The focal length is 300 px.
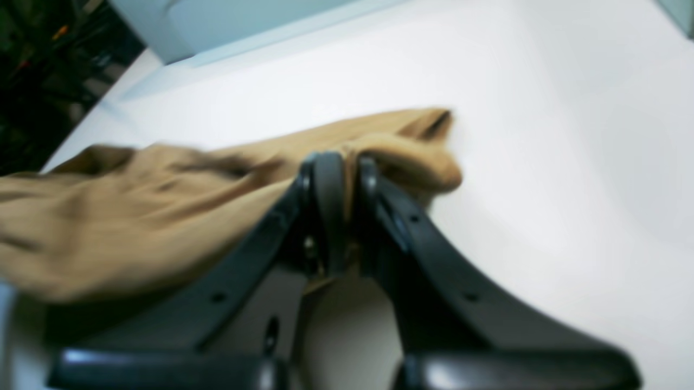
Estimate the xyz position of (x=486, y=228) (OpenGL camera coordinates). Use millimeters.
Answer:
(110, -26, -234)

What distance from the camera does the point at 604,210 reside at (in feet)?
0.706

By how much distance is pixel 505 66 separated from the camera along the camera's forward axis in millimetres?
332

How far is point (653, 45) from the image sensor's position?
0.286 metres

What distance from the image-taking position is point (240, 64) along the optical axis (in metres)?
0.549

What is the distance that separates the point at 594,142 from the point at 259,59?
0.508 metres

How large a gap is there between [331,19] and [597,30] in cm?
39.9

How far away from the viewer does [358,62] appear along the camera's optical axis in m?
0.430

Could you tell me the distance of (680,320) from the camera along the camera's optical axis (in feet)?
0.553

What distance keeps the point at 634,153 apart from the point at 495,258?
0.142 meters

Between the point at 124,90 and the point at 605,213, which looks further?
the point at 124,90

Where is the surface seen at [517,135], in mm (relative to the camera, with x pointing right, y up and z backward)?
(157, 56, -274)

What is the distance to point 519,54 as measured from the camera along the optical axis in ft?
1.098

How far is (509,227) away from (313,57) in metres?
0.395

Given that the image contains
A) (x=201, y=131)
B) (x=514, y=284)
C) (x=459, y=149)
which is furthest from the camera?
(x=201, y=131)

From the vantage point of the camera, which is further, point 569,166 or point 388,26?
point 388,26

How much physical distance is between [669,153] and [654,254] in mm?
91

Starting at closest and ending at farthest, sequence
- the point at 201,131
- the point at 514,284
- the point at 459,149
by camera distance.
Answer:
1. the point at 514,284
2. the point at 459,149
3. the point at 201,131

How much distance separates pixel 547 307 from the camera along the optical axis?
0.193 metres

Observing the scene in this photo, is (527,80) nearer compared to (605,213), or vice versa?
(605,213)

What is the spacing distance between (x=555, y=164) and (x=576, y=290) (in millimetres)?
105

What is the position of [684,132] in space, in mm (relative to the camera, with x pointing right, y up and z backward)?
(264, 49, -228)

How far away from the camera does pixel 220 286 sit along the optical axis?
2.42 inches
